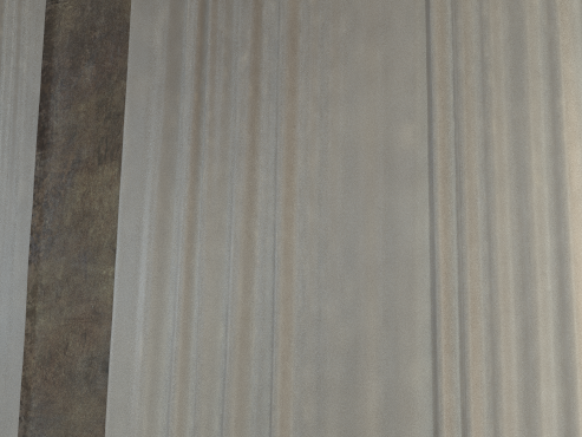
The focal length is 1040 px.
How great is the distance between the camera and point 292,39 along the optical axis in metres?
7.59

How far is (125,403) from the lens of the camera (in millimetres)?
7447

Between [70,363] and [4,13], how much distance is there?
11.0 ft

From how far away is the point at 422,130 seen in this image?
272 inches

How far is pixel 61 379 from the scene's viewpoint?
8022 mm

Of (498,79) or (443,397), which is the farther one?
(498,79)

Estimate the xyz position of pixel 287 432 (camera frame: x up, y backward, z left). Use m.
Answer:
(-1.41, -6.73, 0.02)

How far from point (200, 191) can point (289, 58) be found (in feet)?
3.80

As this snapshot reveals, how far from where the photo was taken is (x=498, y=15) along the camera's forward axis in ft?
22.5

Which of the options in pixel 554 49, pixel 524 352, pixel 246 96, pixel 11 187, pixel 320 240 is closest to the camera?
pixel 524 352

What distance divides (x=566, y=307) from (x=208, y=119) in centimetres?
305

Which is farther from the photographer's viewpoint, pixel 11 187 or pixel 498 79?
pixel 11 187

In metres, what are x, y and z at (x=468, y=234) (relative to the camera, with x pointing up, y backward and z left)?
(-0.10, -6.47, -1.08)

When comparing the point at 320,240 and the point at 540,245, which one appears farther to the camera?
the point at 320,240

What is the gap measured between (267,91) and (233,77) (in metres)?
0.36

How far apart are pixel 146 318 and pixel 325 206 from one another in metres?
1.58

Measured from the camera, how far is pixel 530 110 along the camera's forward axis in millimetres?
6523

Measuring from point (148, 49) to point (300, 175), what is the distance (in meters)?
1.90

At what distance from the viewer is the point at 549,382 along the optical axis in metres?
6.00

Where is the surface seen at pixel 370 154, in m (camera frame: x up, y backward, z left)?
(0.42, -7.01, -0.52)

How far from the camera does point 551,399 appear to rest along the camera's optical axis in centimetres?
597

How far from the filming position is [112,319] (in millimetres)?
7715

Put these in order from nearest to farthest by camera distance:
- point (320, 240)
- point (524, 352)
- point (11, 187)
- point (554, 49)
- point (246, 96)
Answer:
point (524, 352)
point (554, 49)
point (320, 240)
point (246, 96)
point (11, 187)
